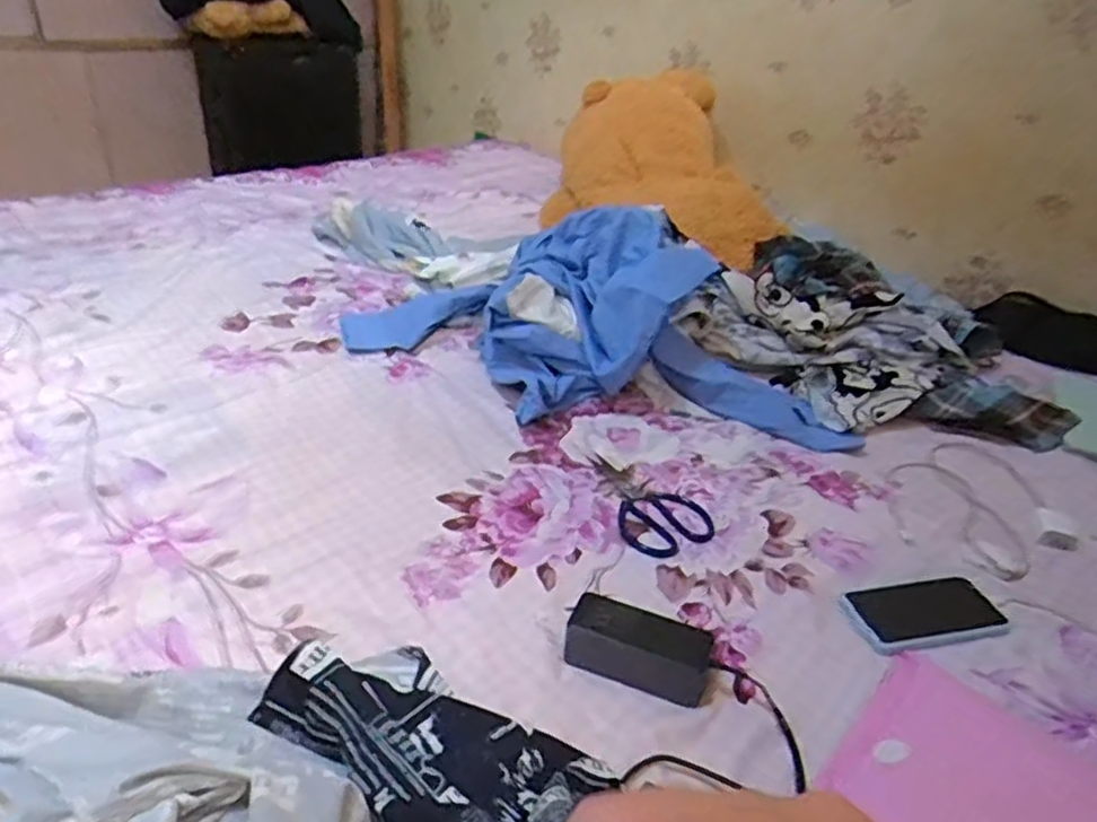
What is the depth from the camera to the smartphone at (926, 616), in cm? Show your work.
Edges: (856, 625), (991, 603)
True span across the view ≈ 14.4 cm
Apparent span = √((991 - 856)² + (625 - 603)²) = 137 px
Focal length ≈ 760 px
Distance = focal length · true span / apparent span = 760 · 14.4 / 137 = 79.9 cm
